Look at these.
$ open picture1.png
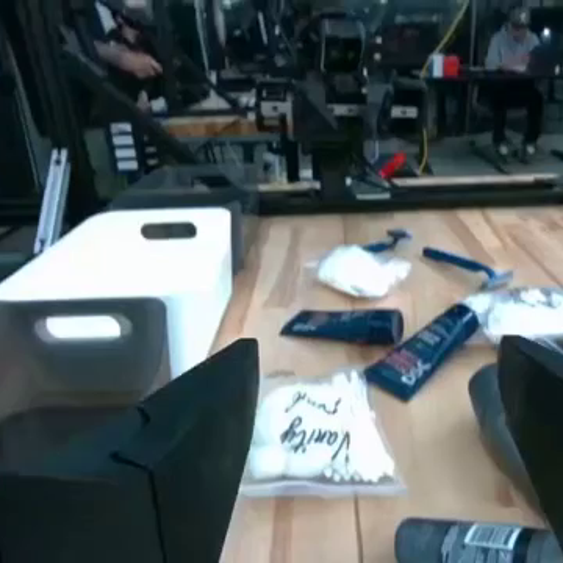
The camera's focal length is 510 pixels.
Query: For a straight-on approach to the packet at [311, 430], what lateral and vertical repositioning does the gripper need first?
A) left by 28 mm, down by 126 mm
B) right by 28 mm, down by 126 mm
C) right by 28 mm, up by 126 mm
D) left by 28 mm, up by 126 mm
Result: A
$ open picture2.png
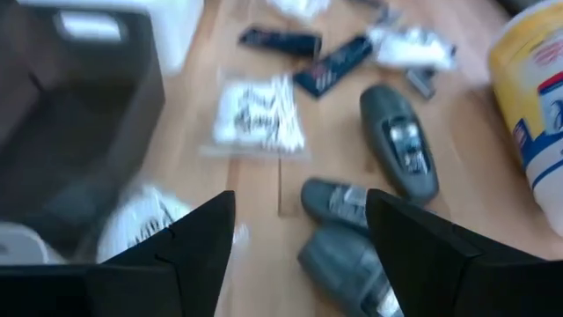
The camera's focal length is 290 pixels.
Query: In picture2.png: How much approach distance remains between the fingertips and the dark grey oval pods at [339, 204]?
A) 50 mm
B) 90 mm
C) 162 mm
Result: B
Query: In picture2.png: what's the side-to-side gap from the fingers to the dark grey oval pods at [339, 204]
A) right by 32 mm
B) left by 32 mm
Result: A
